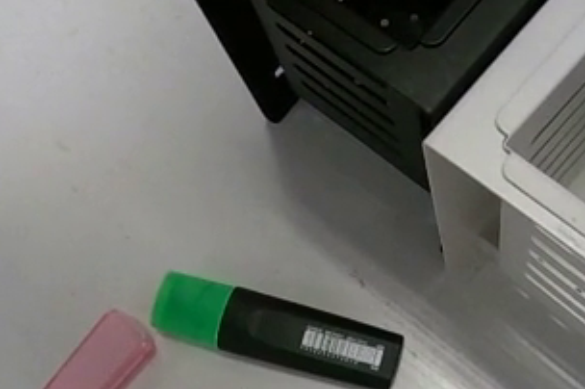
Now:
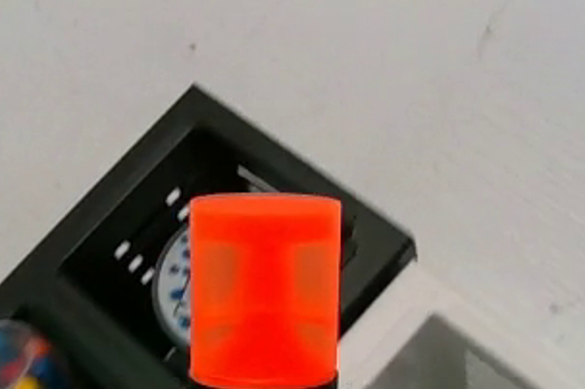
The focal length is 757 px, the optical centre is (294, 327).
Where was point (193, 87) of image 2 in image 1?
out of view
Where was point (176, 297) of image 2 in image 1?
out of view
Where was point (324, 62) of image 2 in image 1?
out of view
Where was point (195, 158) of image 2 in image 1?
out of view
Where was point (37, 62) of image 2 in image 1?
out of view
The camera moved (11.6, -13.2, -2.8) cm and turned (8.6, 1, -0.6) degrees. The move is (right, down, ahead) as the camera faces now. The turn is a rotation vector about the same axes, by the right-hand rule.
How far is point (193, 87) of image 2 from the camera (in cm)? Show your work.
Match in image 1: out of view, so can't triangulate
Estimated depth ≈ 28.2 cm
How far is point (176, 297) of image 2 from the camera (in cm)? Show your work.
Match in image 1: out of view, so can't triangulate
Estimated depth ≈ 29.2 cm
